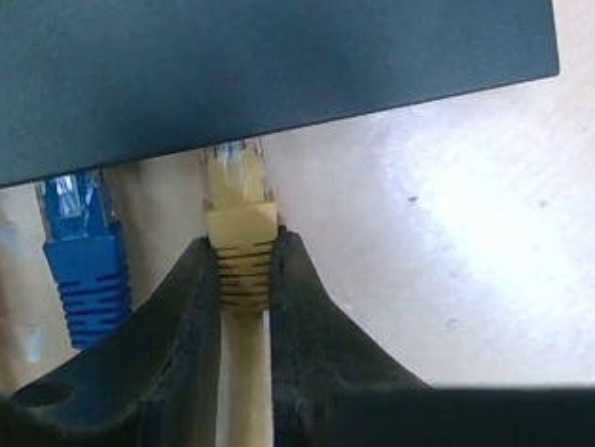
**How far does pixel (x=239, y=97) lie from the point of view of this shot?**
Around 121 mm.

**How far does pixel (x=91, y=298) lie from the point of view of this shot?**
Around 137 mm.

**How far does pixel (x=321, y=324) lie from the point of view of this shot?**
Around 97 mm.

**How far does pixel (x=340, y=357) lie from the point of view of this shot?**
Around 87 mm.

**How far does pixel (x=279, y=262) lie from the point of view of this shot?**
Around 125 mm.

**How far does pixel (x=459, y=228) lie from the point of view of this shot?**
Around 155 mm.

